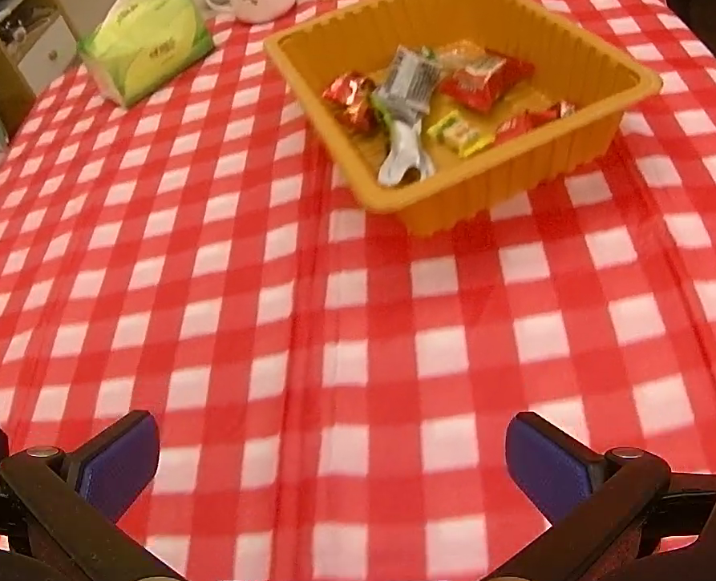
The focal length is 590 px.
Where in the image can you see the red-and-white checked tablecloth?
(415, 323)

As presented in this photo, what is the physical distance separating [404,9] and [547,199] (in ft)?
0.821

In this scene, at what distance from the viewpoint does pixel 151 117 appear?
605mm

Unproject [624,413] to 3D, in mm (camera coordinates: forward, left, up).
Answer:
(283, -137, -63)

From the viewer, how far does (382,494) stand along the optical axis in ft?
0.952

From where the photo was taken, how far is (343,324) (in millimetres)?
363

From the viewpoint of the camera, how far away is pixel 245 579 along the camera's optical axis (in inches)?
10.84

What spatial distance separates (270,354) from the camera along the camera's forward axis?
36.3cm

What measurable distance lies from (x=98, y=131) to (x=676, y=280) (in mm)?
595

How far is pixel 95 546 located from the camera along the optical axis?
0.064 meters

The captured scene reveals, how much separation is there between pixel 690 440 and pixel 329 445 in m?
0.189

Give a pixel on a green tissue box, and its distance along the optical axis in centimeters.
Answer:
(147,46), 60.8 centimeters

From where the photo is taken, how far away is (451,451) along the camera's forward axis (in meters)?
0.296

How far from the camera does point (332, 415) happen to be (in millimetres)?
324

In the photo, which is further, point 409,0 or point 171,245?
point 409,0

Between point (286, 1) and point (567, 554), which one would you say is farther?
point (286, 1)

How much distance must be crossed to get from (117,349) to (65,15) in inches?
55.22

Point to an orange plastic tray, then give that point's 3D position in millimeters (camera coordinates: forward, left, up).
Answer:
(548, 153), at (366, -123, 87)

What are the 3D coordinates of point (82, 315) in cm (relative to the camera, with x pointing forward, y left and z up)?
(43.2, 21.3, -2.0)

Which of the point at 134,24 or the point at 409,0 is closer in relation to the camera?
the point at 409,0
